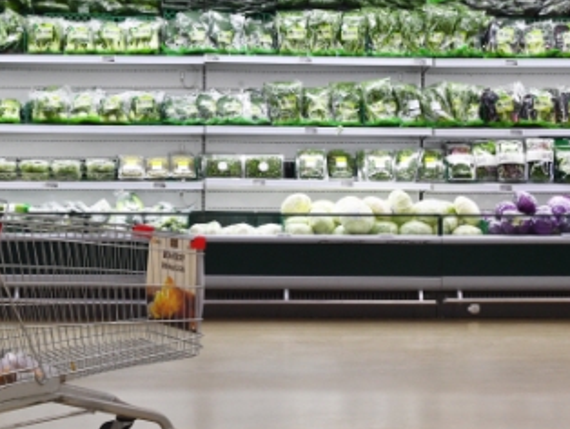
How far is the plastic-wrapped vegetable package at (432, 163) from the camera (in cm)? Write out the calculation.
Endpoints: (431, 149), (431, 182)
Actual size ≈ 19.3 cm
Size in pixels = 182 - 149 = 33 px
Focal length ≈ 1250 px
Depth = focal length × actual size / size in pixels = 1250 × 19.3 / 33 = 731.1 cm
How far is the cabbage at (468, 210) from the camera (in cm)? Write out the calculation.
Endpoints: (465, 195), (465, 224)
Actual size ≈ 16.5 cm
Size in pixels = 224 - 195 = 29 px
Depth = focal length × actual size / size in pixels = 1250 × 16.5 / 29 = 711.2 cm
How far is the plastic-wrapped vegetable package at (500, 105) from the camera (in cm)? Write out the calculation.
Endpoints: (500, 85), (500, 126)
Actual size ≈ 24.0 cm
Size in pixels = 126 - 85 = 41 px
Depth = focal length × actual size / size in pixels = 1250 × 24.0 / 41 = 731.7 cm
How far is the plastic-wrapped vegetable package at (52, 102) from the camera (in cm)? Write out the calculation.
Endpoints: (29, 103), (70, 103)
Actual size ≈ 23.7 cm
Size in pixels = 70 - 29 = 41 px
Depth = focal length × actual size / size in pixels = 1250 × 23.7 / 41 = 722.6 cm
